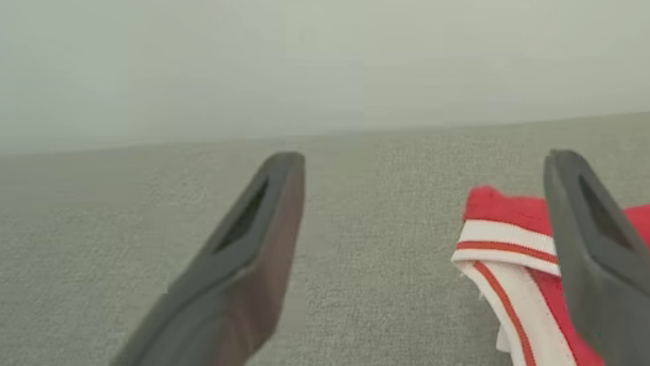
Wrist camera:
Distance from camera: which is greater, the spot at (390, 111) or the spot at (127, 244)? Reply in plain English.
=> The spot at (390, 111) is further.
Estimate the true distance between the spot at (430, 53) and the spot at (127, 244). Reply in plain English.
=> Around 330 millimeters, point to point.
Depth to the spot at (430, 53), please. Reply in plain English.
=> Roughly 579 millimeters from the viewpoint.
